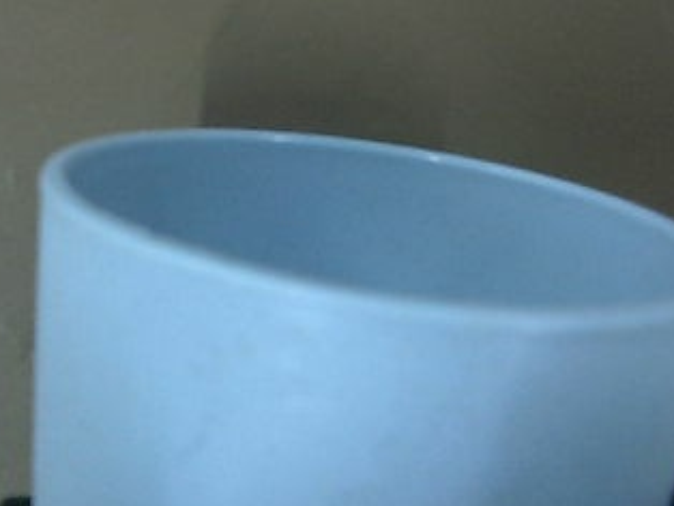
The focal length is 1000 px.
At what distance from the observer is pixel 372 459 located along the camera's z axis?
103 mm

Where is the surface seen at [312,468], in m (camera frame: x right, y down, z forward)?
(-0.003, 0.022, 0.103)

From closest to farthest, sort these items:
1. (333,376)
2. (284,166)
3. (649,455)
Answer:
(333,376)
(649,455)
(284,166)

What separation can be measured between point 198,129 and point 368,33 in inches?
1.21

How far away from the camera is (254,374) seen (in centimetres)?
10.4

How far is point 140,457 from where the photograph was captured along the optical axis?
10.9 centimetres

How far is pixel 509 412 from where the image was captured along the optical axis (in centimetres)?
10.8

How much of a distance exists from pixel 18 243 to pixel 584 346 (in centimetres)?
8.8

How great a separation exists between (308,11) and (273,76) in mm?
11

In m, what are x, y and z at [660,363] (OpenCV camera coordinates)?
(0.039, 0.013, 0.124)

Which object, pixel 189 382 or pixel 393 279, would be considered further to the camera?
pixel 393 279

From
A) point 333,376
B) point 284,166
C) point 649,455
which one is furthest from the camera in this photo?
point 284,166

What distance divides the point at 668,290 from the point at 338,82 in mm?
59

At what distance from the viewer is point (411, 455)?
10.4cm

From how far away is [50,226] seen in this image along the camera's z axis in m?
0.127

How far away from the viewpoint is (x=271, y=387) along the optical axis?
103mm

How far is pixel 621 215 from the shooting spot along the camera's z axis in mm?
158

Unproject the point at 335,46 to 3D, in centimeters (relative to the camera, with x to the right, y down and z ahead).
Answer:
(0.0, -3.2, 15.4)

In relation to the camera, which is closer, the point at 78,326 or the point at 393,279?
the point at 78,326

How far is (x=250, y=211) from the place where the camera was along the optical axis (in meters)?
0.146

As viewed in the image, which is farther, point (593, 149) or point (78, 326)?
point (593, 149)

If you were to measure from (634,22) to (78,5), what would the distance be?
88 mm

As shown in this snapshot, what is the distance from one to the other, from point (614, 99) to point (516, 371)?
0.070m
